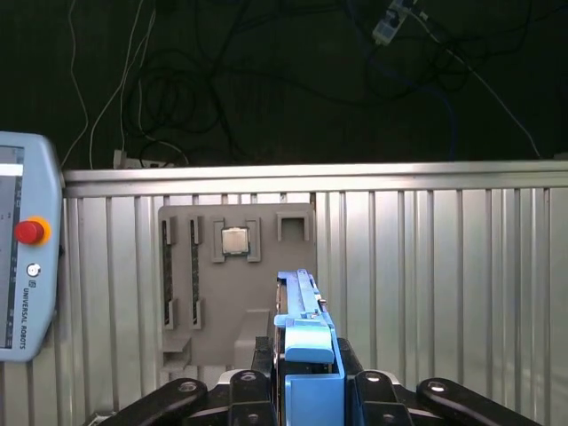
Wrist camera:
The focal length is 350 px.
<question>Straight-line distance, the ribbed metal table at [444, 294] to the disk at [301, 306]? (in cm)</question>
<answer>37.5</answer>
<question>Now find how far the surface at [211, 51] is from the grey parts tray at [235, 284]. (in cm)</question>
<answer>109.4</answer>
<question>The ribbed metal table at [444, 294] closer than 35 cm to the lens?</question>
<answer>no</answer>
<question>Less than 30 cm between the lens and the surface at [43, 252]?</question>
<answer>no</answer>
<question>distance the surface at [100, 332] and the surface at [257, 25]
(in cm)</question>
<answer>118.5</answer>
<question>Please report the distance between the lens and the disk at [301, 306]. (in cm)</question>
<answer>16.8</answer>
